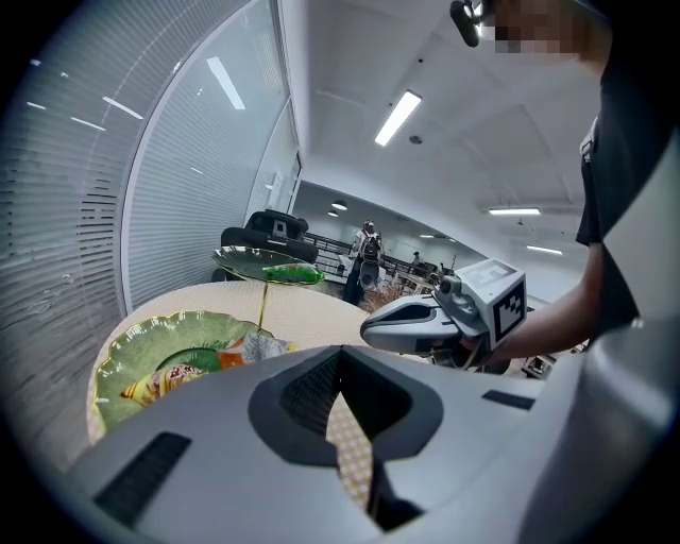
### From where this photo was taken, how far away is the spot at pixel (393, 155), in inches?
120.2 in

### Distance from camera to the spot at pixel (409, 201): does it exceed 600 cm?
no

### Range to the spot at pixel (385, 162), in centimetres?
326.4 cm

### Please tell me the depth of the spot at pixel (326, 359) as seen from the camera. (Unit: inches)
3.5 in

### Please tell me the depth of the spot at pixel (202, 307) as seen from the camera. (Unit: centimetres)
45.2 cm

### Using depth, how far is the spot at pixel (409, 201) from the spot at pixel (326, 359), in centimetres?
428.0 cm

